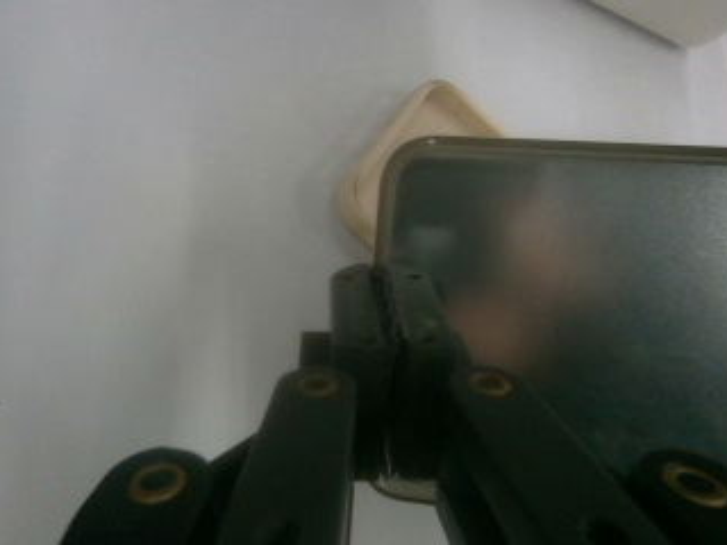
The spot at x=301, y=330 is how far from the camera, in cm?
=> approx. 16.1 cm
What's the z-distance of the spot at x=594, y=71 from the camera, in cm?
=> approx. 27.4 cm
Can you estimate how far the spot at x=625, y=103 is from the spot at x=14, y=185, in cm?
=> approx. 29.3 cm
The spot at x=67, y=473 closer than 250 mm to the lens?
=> yes
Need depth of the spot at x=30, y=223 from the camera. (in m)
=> approx. 0.132 m
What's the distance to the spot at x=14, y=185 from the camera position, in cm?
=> approx. 13.2 cm
